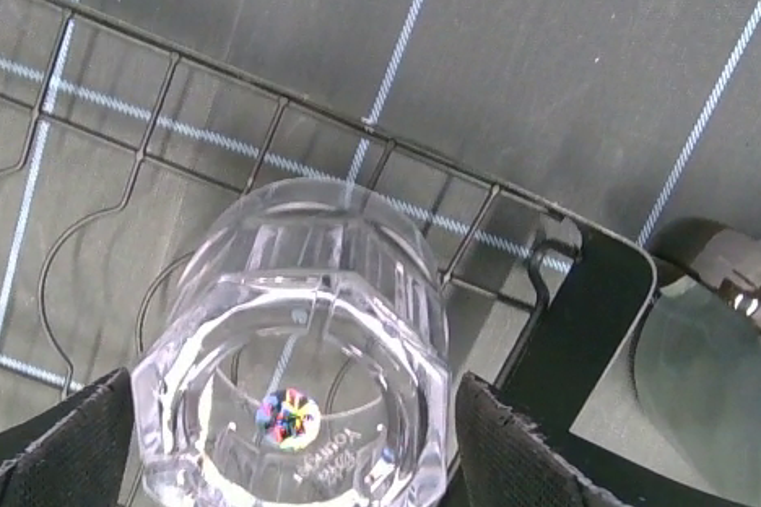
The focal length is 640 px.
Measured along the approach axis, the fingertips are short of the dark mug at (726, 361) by two centimetres.
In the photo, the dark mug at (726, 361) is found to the right of the gripper.
